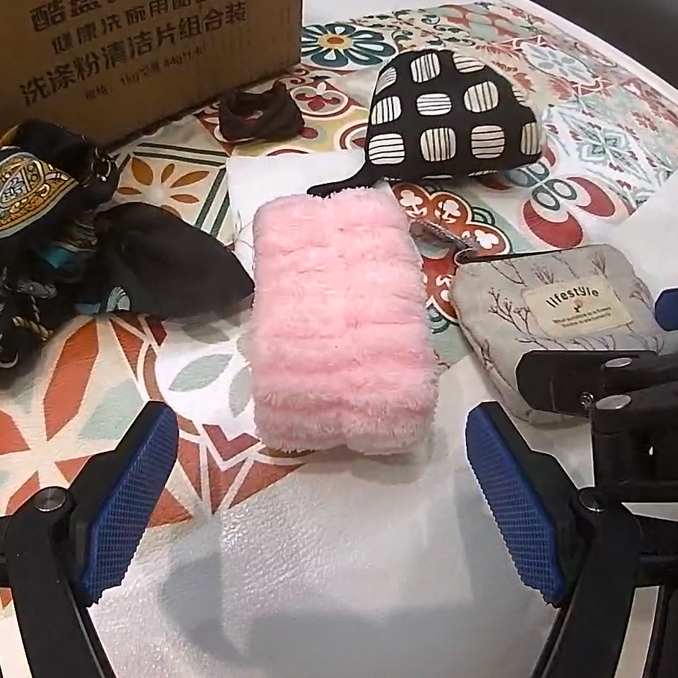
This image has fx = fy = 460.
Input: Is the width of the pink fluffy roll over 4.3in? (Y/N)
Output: N.
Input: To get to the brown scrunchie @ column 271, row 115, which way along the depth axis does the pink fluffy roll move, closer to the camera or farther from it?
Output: farther
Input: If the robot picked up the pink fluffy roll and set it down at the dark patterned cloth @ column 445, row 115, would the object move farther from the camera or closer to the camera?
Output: farther
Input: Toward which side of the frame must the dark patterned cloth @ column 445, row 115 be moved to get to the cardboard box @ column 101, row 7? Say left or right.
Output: left
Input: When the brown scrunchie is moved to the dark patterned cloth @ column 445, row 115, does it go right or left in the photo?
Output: right
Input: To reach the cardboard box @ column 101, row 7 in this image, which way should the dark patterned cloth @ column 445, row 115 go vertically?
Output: up
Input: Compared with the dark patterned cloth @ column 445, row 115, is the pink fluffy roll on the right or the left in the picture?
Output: left
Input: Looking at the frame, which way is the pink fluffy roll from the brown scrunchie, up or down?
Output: down
